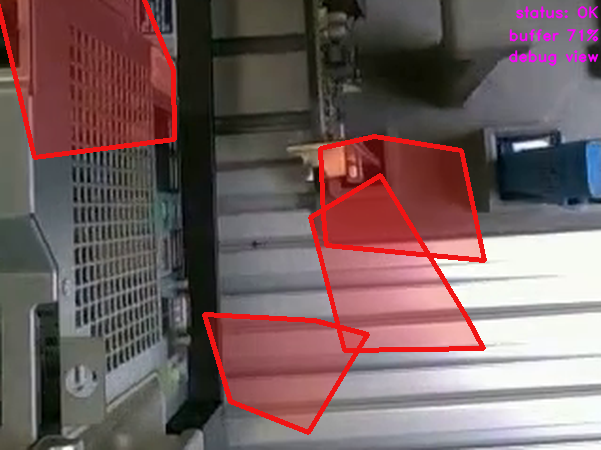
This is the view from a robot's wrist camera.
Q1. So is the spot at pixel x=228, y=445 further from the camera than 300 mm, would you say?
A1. yep

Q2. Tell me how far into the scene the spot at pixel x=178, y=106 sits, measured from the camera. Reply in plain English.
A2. Somewhere near 347 mm.

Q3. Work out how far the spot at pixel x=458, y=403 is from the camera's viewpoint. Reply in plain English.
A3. 358 mm.

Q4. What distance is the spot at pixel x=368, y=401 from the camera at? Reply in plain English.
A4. Looks like 361 mm.

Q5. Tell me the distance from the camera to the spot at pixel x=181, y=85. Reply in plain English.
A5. Estimated at 347 mm.

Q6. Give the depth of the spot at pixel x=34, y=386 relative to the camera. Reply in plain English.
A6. That's 220 mm.

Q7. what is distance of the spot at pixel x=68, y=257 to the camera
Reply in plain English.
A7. 222 mm from the camera.

